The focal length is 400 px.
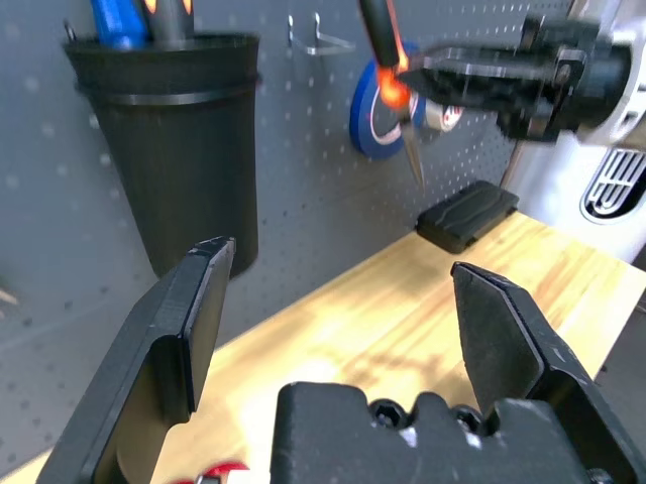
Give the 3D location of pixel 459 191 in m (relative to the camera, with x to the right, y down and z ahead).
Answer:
(0.232, -0.090, 0.655)

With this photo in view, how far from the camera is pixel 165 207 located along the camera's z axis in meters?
0.181

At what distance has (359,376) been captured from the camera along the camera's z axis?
42.5 centimetres

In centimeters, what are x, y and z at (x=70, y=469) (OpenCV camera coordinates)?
(-3.4, 3.1, 5.5)

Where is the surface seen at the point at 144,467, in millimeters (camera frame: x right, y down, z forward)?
(-32, 41, 74)

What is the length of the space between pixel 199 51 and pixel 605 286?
1.917ft

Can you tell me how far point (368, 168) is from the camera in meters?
0.444

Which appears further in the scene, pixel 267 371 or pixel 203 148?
pixel 267 371

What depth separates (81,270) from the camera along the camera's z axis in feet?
0.862

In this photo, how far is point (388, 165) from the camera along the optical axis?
46.9 cm

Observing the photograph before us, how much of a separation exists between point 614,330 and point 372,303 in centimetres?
28.5

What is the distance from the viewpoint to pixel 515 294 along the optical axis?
99 millimetres

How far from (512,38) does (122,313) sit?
60.4cm

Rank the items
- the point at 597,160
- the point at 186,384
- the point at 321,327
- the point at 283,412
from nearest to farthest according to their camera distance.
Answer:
1. the point at 283,412
2. the point at 186,384
3. the point at 321,327
4. the point at 597,160

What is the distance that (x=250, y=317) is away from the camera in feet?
1.350

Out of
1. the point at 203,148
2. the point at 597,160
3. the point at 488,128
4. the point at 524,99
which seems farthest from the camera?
the point at 597,160

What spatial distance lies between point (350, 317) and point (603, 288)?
339mm

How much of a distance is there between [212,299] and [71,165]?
18.5 centimetres

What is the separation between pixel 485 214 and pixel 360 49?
360mm

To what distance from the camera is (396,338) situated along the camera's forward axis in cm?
46.5

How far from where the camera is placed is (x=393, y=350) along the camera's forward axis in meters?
0.451

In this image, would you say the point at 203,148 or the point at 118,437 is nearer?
the point at 118,437

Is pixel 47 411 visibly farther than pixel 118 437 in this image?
Yes
